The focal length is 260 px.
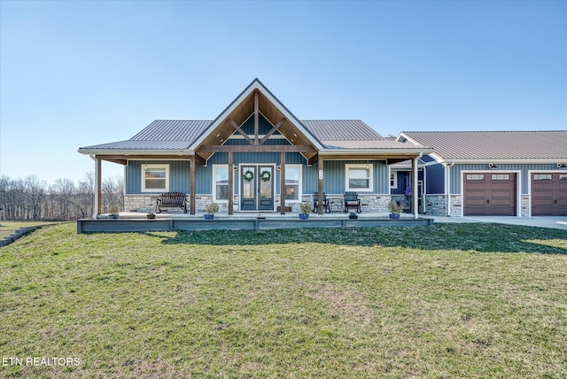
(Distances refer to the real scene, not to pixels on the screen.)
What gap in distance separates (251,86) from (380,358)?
8182 millimetres

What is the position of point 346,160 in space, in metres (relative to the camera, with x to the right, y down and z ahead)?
(2.88, -1.31, 11.62)

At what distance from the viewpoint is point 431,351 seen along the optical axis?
2527 mm

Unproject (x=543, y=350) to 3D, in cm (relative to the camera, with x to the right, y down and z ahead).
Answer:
(257, 159, 252)

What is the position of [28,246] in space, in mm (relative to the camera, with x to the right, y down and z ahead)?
(-7446, 1670, 7469)

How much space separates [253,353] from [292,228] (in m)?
5.62

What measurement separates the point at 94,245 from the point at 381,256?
23.1 feet

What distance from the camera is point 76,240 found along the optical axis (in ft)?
23.5

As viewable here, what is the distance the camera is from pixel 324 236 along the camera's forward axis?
23.4ft

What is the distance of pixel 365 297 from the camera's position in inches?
144

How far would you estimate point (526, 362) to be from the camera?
7.70 feet

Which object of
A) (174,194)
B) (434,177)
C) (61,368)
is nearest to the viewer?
(61,368)

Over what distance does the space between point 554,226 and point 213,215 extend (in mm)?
11755

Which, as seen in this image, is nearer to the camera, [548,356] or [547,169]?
[548,356]

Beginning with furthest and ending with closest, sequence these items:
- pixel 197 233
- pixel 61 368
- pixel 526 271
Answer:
pixel 197 233
pixel 526 271
pixel 61 368

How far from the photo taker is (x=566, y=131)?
15.7m

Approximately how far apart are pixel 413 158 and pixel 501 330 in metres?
7.81

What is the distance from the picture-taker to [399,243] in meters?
6.55

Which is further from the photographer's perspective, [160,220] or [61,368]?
[160,220]

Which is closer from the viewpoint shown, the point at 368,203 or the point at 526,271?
the point at 526,271

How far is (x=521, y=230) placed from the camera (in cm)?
784

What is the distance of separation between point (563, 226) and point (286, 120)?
10351mm

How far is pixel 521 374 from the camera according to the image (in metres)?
2.22
